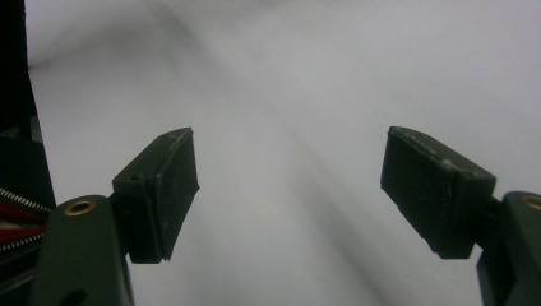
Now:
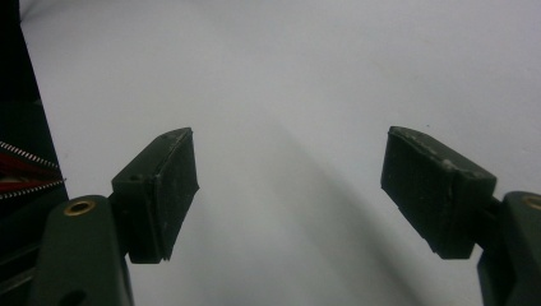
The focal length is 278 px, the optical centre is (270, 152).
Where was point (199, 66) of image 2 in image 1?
[200, 119]
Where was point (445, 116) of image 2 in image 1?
hidden
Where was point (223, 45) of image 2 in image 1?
[224, 97]
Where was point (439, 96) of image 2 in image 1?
hidden
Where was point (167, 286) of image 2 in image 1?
out of view
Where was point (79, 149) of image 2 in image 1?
hidden
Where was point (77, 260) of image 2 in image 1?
on the gripper
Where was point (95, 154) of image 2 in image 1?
hidden
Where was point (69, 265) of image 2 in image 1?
on the gripper
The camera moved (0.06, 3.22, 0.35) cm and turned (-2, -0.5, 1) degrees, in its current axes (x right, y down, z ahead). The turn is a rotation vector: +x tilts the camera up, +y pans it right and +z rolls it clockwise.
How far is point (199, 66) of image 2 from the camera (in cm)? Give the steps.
In image 1: (200, 119)
Lens distortion: small
With the camera's turn undone = (200, 119) rotated by (2, 0.5, -1) degrees = (202, 110)
Shift in y = 110 − 66 = 44 px
Pixels from centre = 110 − 152 = -42 px
Depth = (focal length × move down − pixels from centre × move ahead) ÷ shift = (278 × 3.22 − (-42) × 0.35) ÷ 44 = (895.16 − (-14.7)) ÷ 44 = 909.86 ÷ 44 = 20.7 cm
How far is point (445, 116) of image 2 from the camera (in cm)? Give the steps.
In image 1: hidden, so can't triangulate
Estimated depth ≈ 14.3 cm
